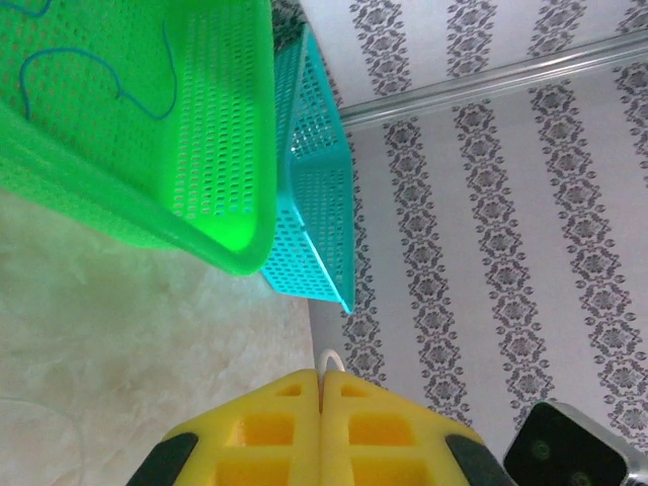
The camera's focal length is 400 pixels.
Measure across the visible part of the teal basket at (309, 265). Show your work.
Real span ≈ 35.3 cm
Edge pixels: (303, 31), (309, 298)
Apparent span = sqrt((309 - 303)^2 + (298 - 31)^2) = 267 px
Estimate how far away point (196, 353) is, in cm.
36.2
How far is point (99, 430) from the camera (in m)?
0.250
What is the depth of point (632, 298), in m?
0.618
